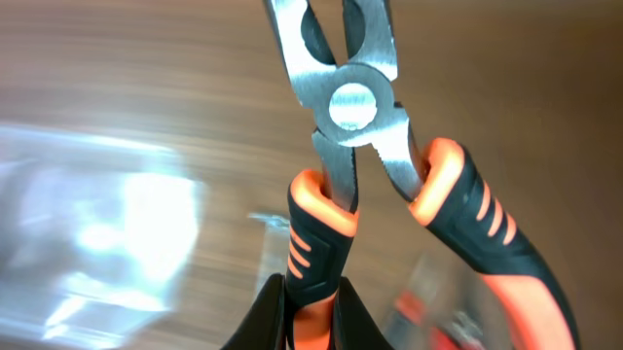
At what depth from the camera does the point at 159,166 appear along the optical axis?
1.335 feet

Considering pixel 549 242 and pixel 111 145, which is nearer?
pixel 549 242

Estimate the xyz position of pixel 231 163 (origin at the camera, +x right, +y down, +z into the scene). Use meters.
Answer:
(-0.098, -0.013, 0.400)

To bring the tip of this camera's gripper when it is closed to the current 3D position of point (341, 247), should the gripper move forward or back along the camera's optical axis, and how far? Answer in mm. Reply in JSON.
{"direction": "back", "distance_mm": 23}

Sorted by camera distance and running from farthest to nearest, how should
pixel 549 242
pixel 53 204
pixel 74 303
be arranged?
pixel 53 204, pixel 74 303, pixel 549 242

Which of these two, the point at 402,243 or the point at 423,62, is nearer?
the point at 402,243

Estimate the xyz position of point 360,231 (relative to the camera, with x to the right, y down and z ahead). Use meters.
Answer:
(0.060, 0.067, 0.367)

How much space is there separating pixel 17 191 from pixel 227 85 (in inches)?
12.23

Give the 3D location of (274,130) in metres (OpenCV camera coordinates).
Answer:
(-0.044, -0.056, 0.408)

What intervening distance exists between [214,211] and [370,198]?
7.46 inches

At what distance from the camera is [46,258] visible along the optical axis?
387mm

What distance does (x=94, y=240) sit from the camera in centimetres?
38.9

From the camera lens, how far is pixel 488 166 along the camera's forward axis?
0.375 metres

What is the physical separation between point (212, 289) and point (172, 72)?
0.298 m

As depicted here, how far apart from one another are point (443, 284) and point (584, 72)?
0.324 metres

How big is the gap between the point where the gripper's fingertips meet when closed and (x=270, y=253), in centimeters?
28.3

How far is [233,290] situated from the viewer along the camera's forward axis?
361mm

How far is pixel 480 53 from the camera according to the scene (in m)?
0.413

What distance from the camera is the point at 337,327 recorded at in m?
0.068

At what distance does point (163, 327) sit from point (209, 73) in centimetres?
32.6

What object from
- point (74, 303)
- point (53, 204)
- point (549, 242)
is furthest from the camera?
point (53, 204)

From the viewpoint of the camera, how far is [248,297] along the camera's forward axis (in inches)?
14.10

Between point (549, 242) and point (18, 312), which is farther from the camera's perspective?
point (18, 312)

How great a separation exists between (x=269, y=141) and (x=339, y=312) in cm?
34.7

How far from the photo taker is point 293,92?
1.376 ft

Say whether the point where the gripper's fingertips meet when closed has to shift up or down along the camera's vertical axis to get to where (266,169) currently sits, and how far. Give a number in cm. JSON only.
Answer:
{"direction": "up", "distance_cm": 4.0}

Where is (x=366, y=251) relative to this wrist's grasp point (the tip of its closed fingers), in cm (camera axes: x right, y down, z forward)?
(6.6, 5.4, 26.6)
